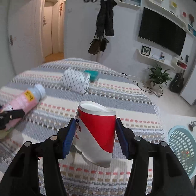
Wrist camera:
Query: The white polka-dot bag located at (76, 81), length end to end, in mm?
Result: 83 mm.
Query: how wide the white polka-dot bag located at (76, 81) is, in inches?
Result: 2.3 in.
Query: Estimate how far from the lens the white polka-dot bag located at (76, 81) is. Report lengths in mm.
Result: 242 mm.
